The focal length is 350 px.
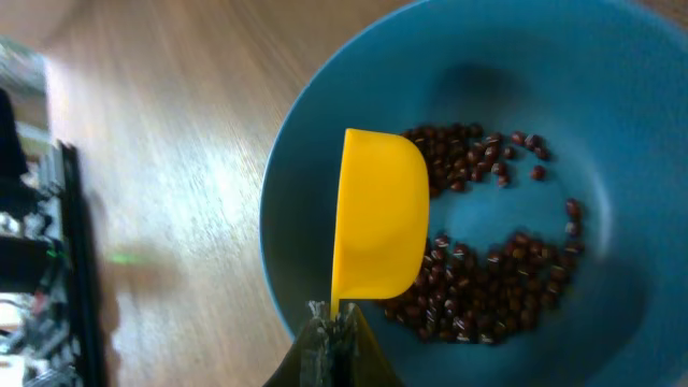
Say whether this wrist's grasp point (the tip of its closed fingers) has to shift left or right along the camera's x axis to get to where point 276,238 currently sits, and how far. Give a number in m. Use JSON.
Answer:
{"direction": "left", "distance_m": 0.031}

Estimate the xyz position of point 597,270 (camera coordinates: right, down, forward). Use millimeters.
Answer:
(110, 33, 149)

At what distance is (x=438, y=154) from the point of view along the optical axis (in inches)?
7.74

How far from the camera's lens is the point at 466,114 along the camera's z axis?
0.194 metres

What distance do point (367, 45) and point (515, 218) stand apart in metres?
0.111

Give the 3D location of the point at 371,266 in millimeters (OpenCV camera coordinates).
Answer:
(9, 22, 104)

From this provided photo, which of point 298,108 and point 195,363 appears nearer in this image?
point 298,108

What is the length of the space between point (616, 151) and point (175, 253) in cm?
35.2

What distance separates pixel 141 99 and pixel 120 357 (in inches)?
12.34

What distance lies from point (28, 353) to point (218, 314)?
0.265 m

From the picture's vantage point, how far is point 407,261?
108 millimetres

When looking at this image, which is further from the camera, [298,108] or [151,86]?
[151,86]

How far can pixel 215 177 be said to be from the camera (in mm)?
343

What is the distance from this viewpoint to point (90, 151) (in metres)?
0.492

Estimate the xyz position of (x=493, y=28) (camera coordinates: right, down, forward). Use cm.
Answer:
(6.8, -7.3, 15.4)

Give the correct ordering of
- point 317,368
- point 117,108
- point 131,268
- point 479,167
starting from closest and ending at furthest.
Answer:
1. point 317,368
2. point 479,167
3. point 131,268
4. point 117,108

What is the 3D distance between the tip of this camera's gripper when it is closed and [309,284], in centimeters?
7.6

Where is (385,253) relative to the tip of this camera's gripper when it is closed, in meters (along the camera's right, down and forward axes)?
(0.014, -0.017, 0.010)

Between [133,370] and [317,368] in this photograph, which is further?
[133,370]

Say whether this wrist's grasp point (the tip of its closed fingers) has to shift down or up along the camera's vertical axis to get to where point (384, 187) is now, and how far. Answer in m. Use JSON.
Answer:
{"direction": "up", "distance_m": 0.036}

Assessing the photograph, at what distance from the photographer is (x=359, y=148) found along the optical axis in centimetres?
11.2

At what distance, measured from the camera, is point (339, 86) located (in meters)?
0.175

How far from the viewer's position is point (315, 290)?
16.8cm

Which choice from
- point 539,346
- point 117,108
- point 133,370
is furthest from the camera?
point 117,108

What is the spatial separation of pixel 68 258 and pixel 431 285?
0.426 metres

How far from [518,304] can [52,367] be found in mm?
449

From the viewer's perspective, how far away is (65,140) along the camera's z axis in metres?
0.546
